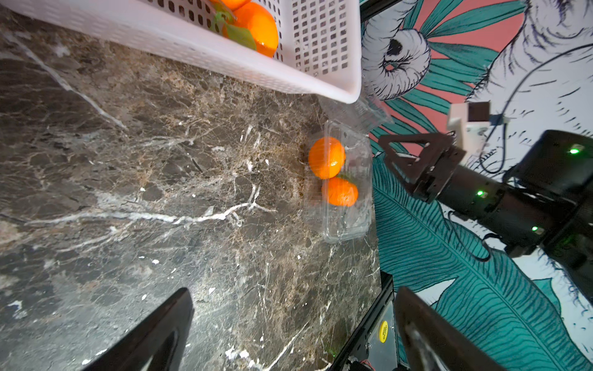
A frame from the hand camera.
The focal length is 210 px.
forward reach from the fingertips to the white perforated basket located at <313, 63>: 0.281 metres
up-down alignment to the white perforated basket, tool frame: up: 0.093 metres
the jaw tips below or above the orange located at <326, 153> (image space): below
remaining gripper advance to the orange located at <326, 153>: 0.250 metres
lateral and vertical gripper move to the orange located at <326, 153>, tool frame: right: 0.056 metres, then down: 0.026 metres
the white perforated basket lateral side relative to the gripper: right
